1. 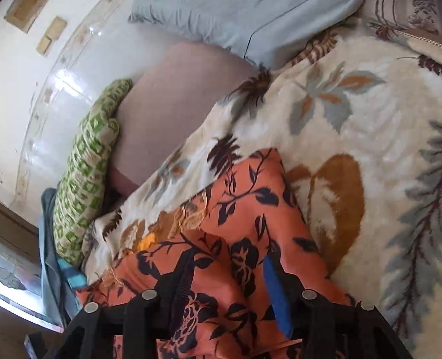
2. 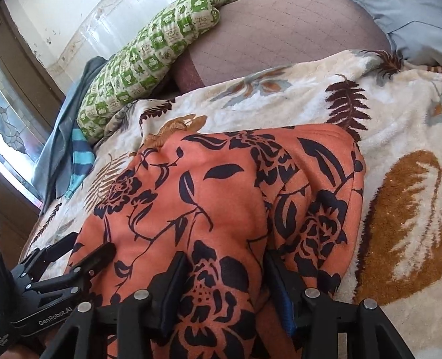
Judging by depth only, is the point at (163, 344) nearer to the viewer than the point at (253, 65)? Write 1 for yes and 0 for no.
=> 1
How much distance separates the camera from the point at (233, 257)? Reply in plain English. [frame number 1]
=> I'd estimate 0.181 m.
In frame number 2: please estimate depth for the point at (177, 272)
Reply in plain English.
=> 0.088 m, roughly.
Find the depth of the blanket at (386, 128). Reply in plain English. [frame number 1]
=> Its depth is about 0.147 m.
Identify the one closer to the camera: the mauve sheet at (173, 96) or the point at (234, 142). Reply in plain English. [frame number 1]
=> The point at (234, 142) is the nearer one.
